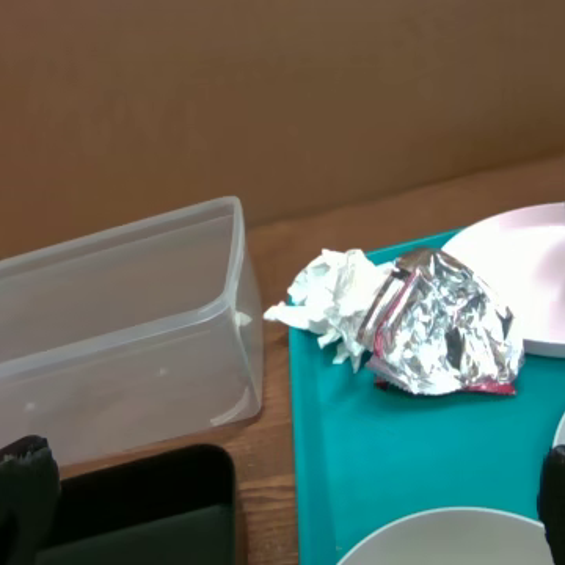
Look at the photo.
**Question:** I'm about to grab the foil wrapper seen at column 440, row 335. How wide is it? Answer in a sentence.
**Answer:** The foil wrapper seen at column 440, row 335 is roughly 93 millimetres across.

**Question:** Could you estimate how far the foil wrapper seen at column 440, row 335 is from the camera? Answer in a sentence.
**Answer:** In this image, the depth of the foil wrapper seen at column 440, row 335 is roughly 304 millimetres.

